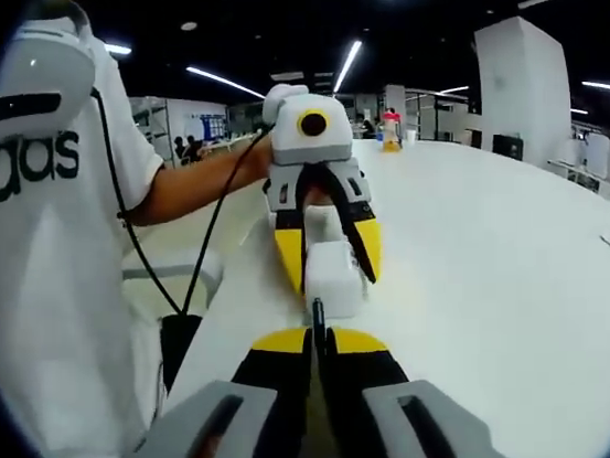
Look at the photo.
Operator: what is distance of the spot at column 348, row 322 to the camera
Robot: Estimated at 146 mm.
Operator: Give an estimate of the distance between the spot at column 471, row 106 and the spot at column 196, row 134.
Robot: About 6667 mm.
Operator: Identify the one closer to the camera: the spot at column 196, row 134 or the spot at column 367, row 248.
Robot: the spot at column 367, row 248
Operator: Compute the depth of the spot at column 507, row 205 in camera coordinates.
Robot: I'd say 296 mm.
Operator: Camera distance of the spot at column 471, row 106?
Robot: 2577 mm from the camera.
